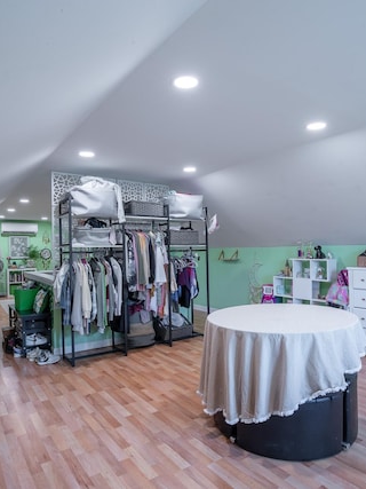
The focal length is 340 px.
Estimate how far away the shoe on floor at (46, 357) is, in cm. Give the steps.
Edge pixels: (35, 358), (60, 358)
True size ~ 28.7 cm
Size in the image = 60 - 35 = 25 px
Distance = focal length * true size / size in the image = 340 * 28.7 / 25 = 390.3 cm
